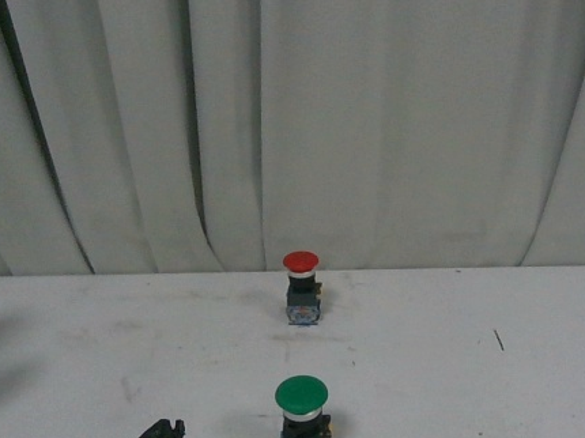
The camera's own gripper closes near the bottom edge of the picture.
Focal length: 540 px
the green button seen at 301,395 left/right of gripper: left
the green button seen at 301,395 depth (meters): 0.39
